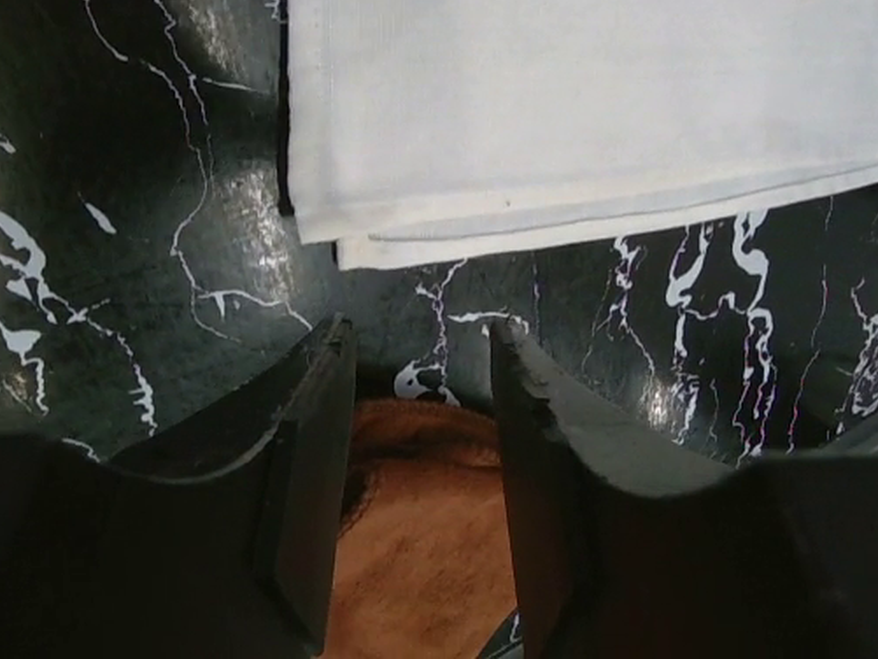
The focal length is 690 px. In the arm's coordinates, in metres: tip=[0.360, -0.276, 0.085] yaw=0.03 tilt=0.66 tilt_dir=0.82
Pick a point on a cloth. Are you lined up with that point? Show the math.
Cloth: pixel (582, 28)
Where the gripper would land if it went straight down: (324, 233)
Offset right in the picture ≈ 0.092 m
Offset up in the picture ≈ 0.053 m
Picture right, in the arm's axes = (cos(yaw), sin(yaw)) = (cos(0.03), sin(0.03)) = (1.000, 0.030)
Picture up, in the arm's axes = (-sin(yaw), cos(yaw)) = (-0.030, 1.000)
Move = offset right × picture right + offset up × picture up = 0.092 × (1.000, 0.030) + 0.053 × (-0.030, 1.000) = (0.090, 0.056) m
Target = tip + move = (0.360, -0.276) + (0.090, 0.056) = (0.450, -0.220) m
Distance to move = √(0.090² + 0.056²) = 0.106 m
Lined up (within 0.02 m)? 0.106 ≥ 0.02, so no
